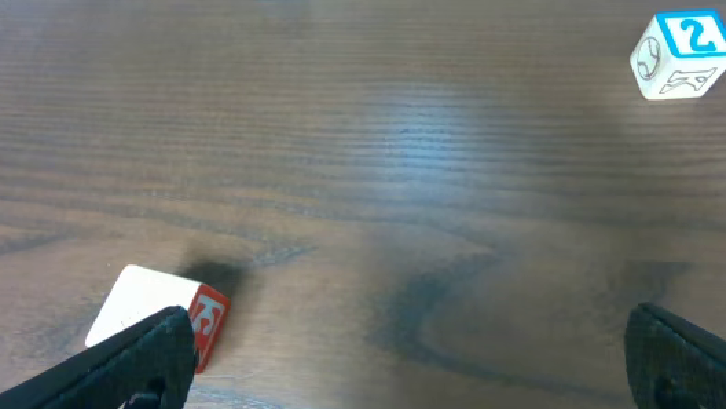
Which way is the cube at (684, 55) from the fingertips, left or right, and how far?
Right: 12.5 centimetres

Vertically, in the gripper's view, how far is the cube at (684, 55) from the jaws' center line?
Up: 3.8 centimetres

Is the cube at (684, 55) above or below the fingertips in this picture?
Above

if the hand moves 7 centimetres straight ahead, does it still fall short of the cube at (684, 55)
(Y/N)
Y

